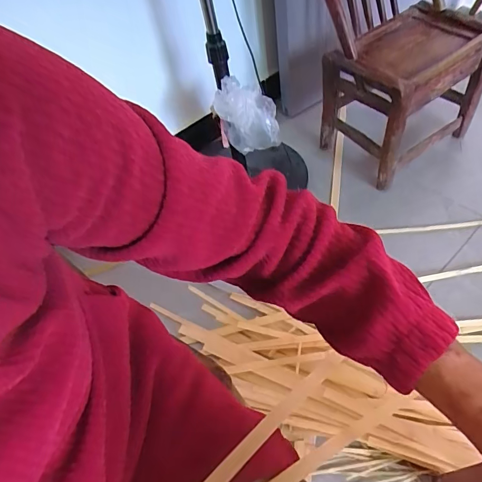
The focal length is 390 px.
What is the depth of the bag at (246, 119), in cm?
96.9
